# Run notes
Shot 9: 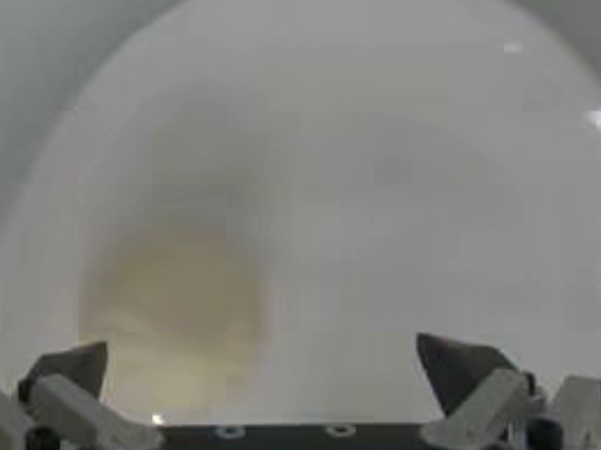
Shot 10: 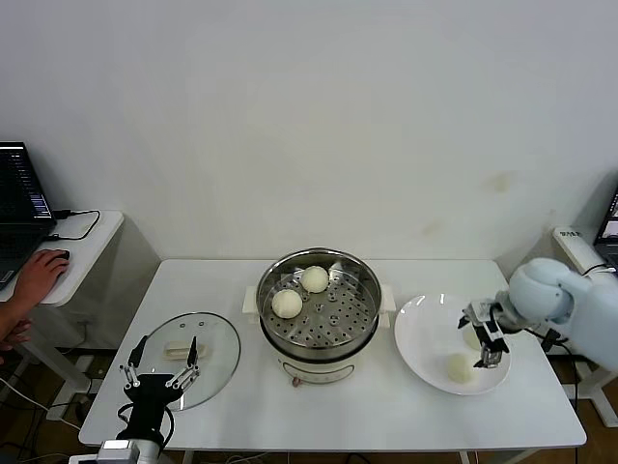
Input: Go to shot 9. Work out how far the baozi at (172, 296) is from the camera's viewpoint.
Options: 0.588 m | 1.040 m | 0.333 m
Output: 0.333 m
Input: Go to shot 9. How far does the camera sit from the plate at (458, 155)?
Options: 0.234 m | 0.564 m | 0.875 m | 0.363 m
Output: 0.363 m
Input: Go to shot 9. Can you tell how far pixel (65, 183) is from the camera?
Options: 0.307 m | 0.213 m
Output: 0.307 m
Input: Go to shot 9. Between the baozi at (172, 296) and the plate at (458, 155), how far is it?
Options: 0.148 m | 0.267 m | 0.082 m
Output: 0.148 m
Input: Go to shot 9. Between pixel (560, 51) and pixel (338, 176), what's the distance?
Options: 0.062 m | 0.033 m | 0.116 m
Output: 0.116 m
